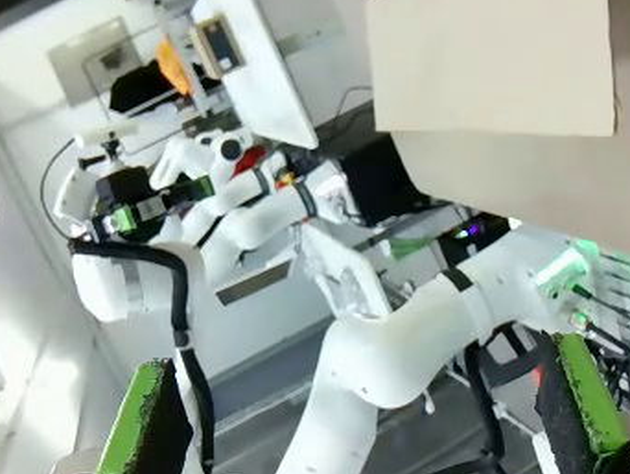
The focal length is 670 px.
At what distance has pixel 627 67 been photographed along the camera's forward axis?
1.536ft

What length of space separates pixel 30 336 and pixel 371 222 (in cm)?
257.2

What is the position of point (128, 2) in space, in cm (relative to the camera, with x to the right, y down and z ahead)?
(-142.6, -175.9, 473.4)

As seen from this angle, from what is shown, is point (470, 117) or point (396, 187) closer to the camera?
point (470, 117)

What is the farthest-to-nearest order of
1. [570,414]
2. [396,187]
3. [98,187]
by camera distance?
1. [396,187]
2. [98,187]
3. [570,414]

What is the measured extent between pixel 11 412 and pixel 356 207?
2.18 m

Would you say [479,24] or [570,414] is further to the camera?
[479,24]

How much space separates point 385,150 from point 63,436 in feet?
8.28

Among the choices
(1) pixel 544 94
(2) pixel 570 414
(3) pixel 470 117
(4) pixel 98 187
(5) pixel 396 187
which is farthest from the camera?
(5) pixel 396 187

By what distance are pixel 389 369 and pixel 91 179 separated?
446 mm

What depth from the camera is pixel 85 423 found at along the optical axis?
3863mm

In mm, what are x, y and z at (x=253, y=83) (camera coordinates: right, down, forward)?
(-201, -493, 2124)

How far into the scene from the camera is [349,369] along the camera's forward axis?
86.4 centimetres

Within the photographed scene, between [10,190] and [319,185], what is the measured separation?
333.7 cm

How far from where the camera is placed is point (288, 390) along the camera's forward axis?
512.6 cm

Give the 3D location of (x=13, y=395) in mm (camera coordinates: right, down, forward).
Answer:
(-1557, 828, 3170)

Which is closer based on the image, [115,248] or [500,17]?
[500,17]

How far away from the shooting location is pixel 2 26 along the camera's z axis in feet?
14.65

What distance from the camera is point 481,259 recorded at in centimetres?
94.0

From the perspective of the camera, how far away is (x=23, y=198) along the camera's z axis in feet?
15.69

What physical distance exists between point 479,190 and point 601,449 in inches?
30.20

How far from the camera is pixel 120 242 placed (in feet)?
2.77

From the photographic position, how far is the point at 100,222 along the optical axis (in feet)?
2.73
